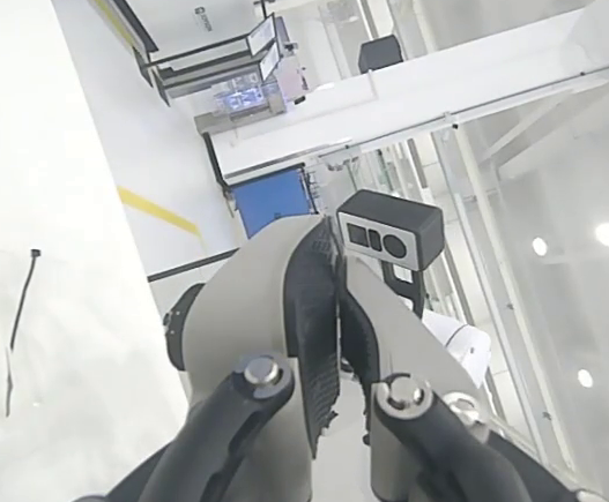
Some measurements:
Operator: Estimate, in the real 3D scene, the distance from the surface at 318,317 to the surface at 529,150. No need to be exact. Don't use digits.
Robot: Four hundred sixty-four centimetres
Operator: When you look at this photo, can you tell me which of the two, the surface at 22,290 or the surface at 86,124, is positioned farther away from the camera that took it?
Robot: The surface at 86,124
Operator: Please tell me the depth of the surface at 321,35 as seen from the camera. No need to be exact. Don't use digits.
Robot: Four hundred seventy-eight centimetres
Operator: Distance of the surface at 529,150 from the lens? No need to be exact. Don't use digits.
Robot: Four hundred twenty-eight centimetres
